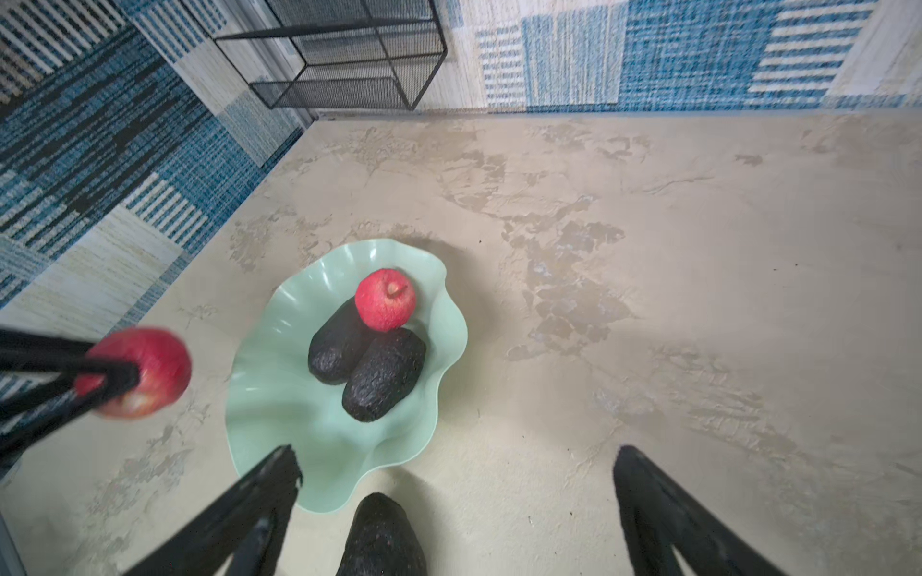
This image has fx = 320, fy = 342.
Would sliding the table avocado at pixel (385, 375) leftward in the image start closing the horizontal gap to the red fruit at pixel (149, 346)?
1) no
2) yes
2) yes
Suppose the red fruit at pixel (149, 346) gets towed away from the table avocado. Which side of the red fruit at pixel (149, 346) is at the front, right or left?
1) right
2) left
2) left
